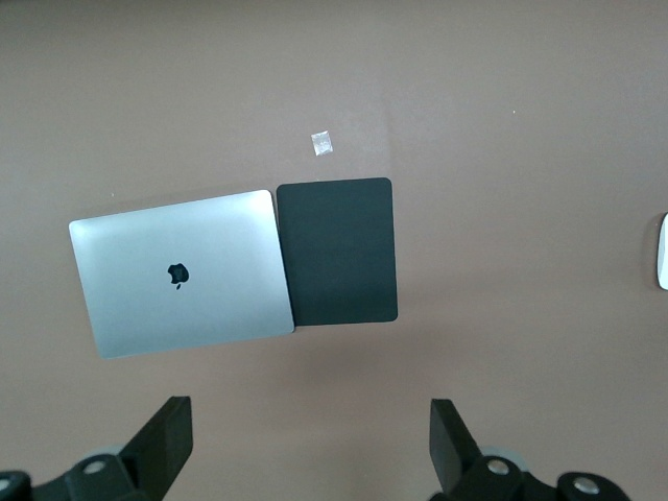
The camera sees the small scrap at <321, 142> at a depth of 563 mm.
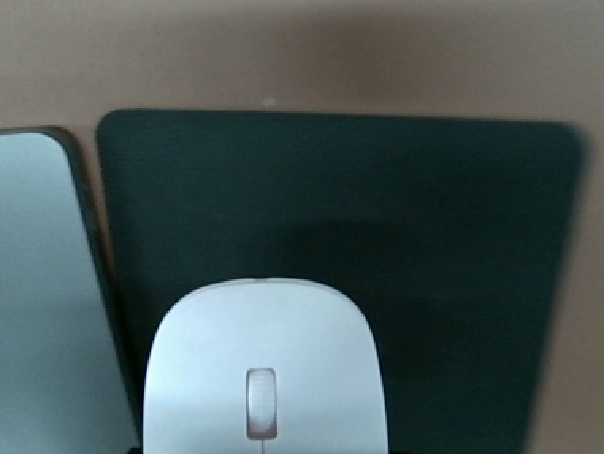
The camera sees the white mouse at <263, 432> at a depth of 141 mm.
